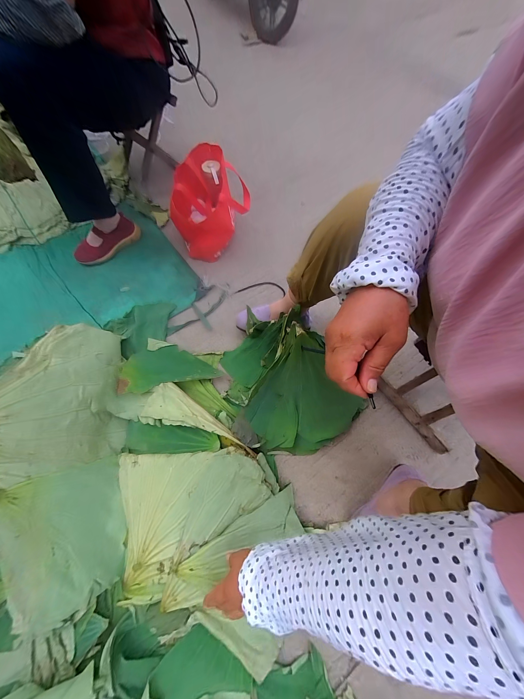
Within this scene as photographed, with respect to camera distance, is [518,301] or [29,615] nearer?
[518,301]

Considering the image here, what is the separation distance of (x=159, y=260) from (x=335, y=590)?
1.036 metres

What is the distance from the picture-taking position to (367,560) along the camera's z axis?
0.235 meters

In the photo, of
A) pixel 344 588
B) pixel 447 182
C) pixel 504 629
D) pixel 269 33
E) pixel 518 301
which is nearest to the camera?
pixel 504 629

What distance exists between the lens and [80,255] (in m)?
0.865

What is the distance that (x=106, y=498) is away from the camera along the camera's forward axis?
53.4cm

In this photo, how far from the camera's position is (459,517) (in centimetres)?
19.9

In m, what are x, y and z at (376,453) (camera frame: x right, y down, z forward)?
(0.330, 0.301, 0.654)

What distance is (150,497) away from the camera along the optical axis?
0.527m

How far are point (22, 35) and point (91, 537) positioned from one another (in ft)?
3.835

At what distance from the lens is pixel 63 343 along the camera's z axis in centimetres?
58.1

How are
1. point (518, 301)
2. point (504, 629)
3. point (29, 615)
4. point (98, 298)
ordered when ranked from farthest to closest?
point (98, 298) → point (29, 615) → point (518, 301) → point (504, 629)

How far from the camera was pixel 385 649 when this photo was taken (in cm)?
19.1

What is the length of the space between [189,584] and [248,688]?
25.1 centimetres

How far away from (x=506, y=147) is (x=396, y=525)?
0.366m

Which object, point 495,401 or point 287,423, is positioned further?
point 287,423

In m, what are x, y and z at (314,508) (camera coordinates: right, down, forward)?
(0.139, 0.420, 0.599)

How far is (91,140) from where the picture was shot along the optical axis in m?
1.148

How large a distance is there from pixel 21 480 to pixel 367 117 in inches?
74.08

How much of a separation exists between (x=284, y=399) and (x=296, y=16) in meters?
2.139

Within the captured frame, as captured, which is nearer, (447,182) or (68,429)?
(447,182)

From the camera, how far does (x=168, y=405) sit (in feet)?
1.990

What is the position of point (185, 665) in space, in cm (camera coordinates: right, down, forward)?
(-16.2, 66.9, 47.8)
